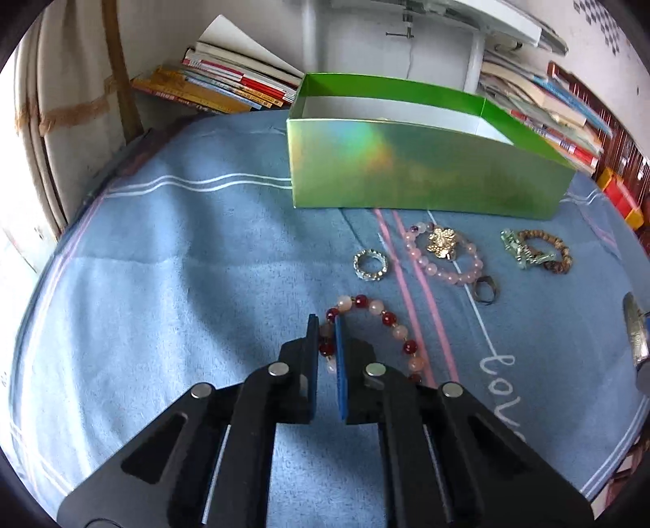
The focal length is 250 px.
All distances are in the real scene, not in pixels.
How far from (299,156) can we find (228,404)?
14.4 cm

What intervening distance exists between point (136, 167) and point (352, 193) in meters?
0.301

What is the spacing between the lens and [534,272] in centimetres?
15.1

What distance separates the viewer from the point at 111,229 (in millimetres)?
180

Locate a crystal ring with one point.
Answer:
(370, 265)

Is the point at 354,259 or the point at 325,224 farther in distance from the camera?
the point at 325,224

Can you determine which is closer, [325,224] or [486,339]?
[486,339]

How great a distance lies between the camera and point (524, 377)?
0.334 ft

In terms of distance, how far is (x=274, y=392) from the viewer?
2.75 inches

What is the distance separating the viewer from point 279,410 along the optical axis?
0.065 m

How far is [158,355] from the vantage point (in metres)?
0.113

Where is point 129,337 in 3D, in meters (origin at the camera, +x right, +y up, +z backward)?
(-0.125, -0.051, -0.117)

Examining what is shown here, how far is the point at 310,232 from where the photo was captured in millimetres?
174

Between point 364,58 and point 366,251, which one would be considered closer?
point 366,251

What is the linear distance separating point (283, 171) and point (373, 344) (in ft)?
0.574

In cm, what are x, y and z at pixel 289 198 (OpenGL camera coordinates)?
(-2.9, 4.9, -19.8)

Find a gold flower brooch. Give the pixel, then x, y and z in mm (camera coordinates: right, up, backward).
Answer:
(443, 243), at (82, 10, -160)

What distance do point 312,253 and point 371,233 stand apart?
45 millimetres

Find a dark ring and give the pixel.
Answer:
[485, 289]

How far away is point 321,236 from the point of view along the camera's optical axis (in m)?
0.171
